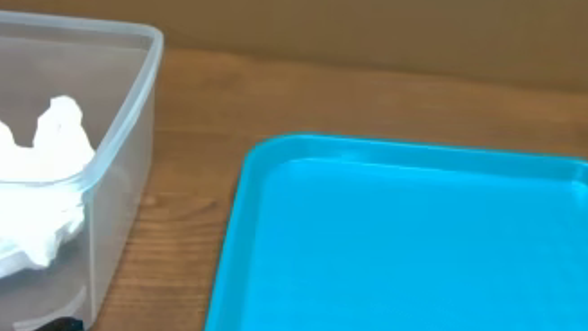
Measured from the camera, the point at column 446, row 17 is 579mm away.
The point at column 13, row 45 sits 398mm from the camera.
The point at column 340, row 35 appears at a camera distance of 598mm.
